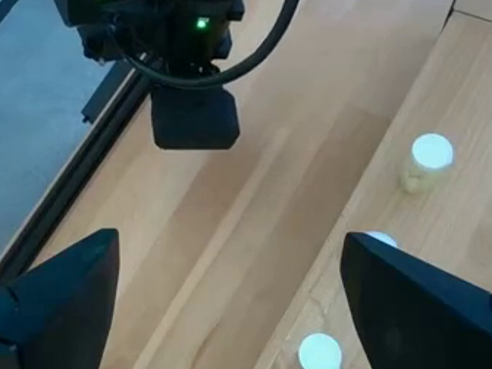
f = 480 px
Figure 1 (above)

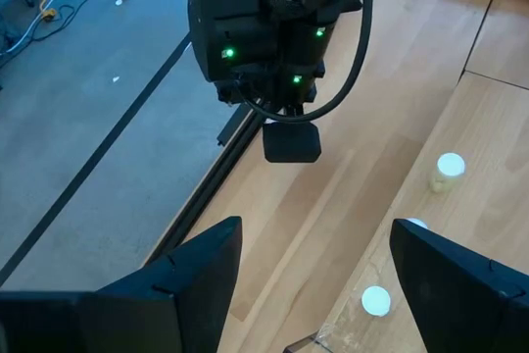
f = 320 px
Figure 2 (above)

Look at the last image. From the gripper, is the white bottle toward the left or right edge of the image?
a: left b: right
b
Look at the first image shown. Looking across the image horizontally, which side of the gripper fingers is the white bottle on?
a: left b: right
b
